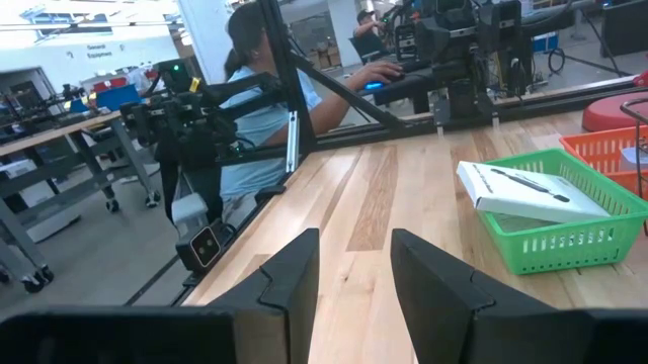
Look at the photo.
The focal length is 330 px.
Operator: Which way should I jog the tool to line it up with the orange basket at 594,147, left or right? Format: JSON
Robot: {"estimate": "right"}
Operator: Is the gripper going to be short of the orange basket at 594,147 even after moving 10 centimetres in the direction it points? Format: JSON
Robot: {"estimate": true}
